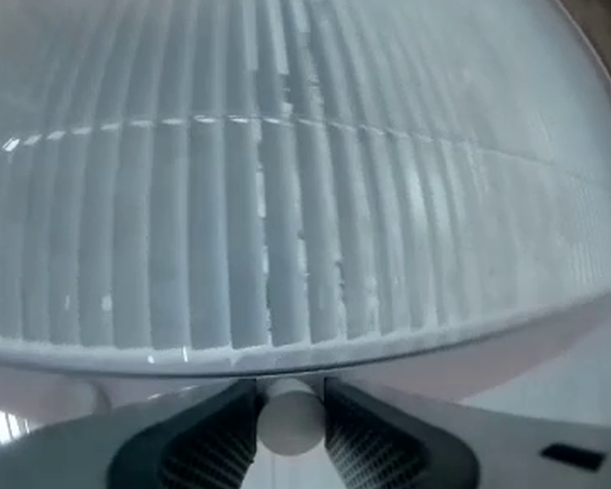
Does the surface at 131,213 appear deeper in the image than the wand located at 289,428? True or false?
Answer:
true
